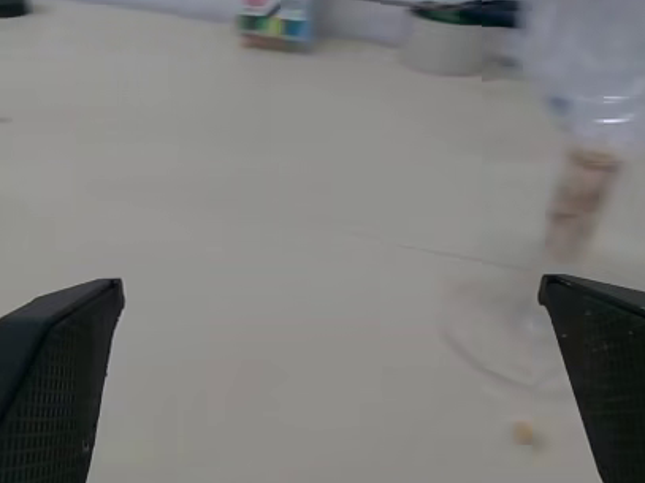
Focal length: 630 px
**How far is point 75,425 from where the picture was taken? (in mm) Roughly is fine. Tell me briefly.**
Maybe 78 mm.

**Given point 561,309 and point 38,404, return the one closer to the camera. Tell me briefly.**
Looks like point 38,404.

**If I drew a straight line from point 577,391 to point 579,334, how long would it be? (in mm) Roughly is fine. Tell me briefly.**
The distance is about 9 mm.

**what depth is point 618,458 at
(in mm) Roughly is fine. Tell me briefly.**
Estimated at 85 mm.

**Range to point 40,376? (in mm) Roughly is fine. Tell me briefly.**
Point 40,376 sits about 68 mm away.

